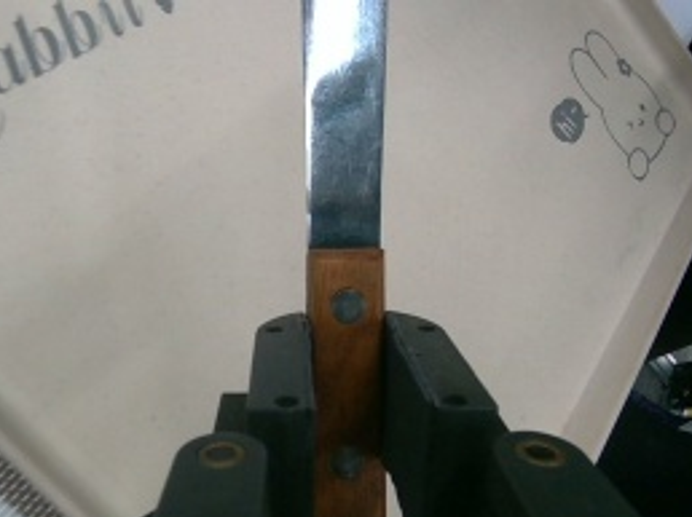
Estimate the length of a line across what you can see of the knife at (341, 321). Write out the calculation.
Real size: about 1.1 cm
Endpoints: (312, 321), (382, 321)
Apparent size = 382 - 312 = 70 px
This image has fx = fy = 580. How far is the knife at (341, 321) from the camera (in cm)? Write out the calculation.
Depth = focal length * real size / apparent size = 580 * 1.1 / 70 = 9.1 cm
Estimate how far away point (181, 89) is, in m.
0.18
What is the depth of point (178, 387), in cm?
16.0
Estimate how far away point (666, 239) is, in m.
0.28
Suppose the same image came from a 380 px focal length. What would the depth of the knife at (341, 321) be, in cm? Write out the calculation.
Depth = focal length * real size / apparent size = 380 * 1.1 / 70 = 6.0 cm
